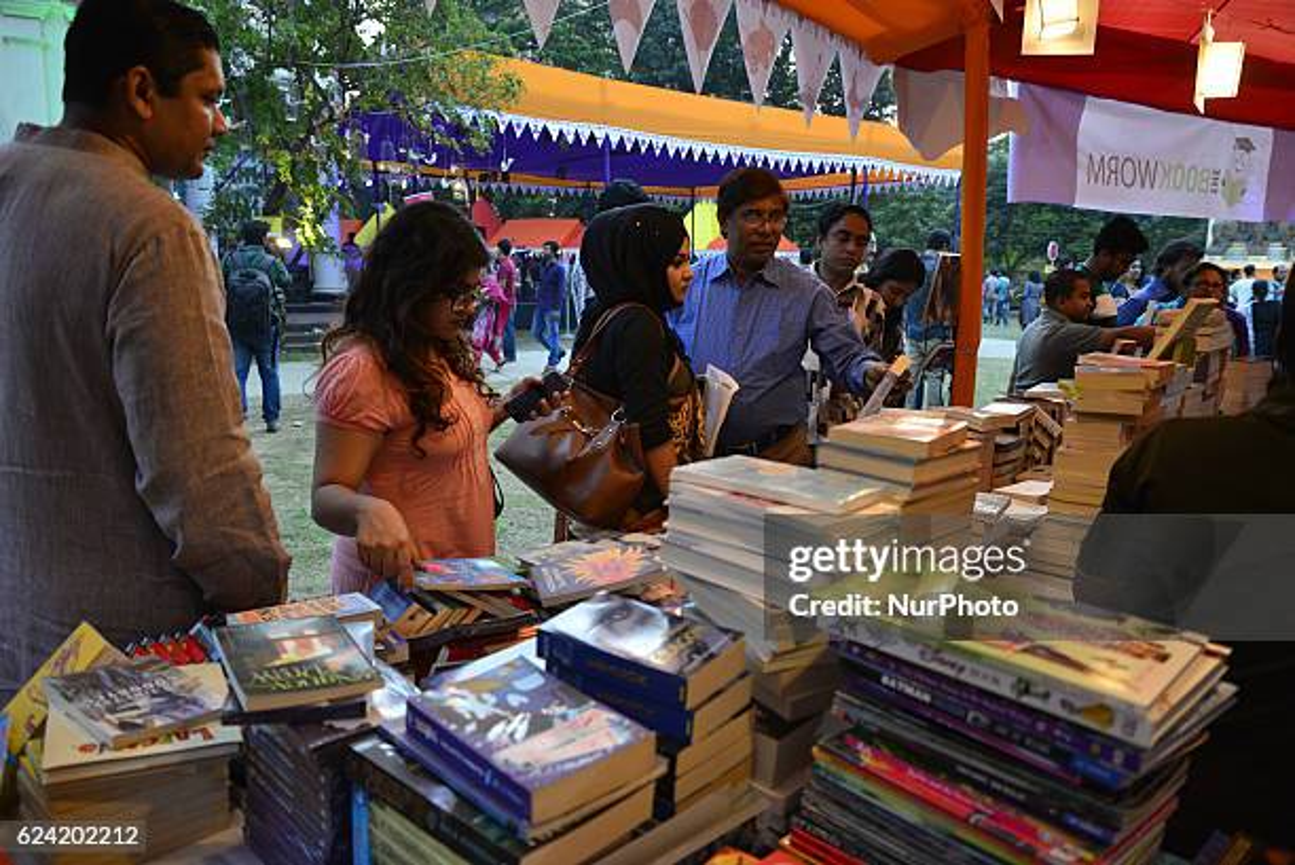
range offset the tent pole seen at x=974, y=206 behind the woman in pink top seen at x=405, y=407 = 5.7 ft.
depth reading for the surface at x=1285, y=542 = 6.0 ft.
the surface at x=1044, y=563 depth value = 8.3 ft.
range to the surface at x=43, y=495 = 6.2 ft.
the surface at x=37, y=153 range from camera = 6.1 ft.
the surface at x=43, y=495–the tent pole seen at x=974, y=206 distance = 10.5 ft.
